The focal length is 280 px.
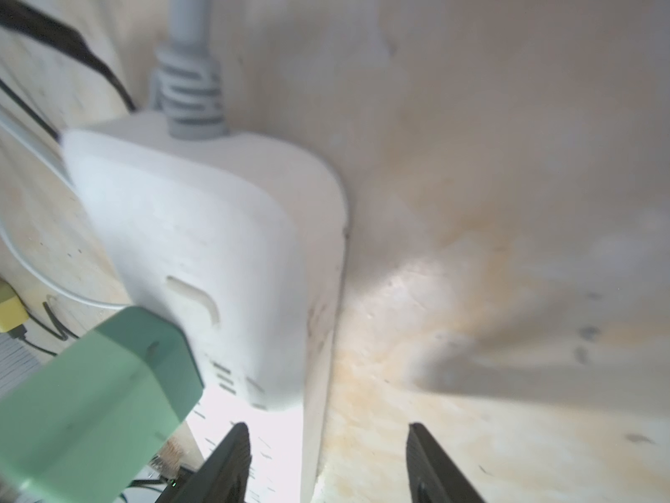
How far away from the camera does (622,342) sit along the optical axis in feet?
0.208

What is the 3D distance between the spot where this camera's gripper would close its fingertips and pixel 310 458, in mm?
59

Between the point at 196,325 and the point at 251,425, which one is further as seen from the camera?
the point at 251,425

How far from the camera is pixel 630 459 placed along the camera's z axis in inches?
3.09

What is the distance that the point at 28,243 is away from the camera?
0.210 m

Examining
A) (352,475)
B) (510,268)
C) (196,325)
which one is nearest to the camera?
(510,268)

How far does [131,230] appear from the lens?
0.074 meters

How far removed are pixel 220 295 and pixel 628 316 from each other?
0.304 feet

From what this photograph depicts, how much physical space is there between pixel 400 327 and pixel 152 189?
0.076 meters

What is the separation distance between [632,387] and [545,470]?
0.048 metres

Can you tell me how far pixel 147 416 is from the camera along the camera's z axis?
86 mm

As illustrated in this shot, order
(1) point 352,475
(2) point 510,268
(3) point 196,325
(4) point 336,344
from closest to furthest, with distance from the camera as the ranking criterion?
(2) point 510,268 < (3) point 196,325 < (4) point 336,344 < (1) point 352,475

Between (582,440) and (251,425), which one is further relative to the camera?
(251,425)

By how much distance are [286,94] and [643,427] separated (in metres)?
0.118

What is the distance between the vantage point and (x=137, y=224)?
0.071m

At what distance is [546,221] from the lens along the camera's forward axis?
5.8 centimetres

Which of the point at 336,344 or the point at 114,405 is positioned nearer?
the point at 114,405

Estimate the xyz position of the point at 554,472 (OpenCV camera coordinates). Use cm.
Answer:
(7.4, 6.9, 9.3)

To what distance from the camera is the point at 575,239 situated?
0.057 m

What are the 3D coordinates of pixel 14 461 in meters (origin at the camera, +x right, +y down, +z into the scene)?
(-0.076, 0.046, 0.063)

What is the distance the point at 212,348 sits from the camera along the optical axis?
0.090 m

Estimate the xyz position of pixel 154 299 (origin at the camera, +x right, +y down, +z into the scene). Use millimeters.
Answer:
(-59, 15, 90)

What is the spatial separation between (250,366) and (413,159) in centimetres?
7.2

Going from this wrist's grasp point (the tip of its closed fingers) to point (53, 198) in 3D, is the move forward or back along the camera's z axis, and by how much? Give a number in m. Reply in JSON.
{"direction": "forward", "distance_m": 0.060}

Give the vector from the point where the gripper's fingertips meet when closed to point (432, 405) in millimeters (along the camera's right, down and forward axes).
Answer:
(37, -1, 9)

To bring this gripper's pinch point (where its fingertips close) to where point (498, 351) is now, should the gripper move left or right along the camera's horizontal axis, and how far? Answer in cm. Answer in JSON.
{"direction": "right", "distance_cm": 4.7}

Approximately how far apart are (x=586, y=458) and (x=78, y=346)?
6.20 inches
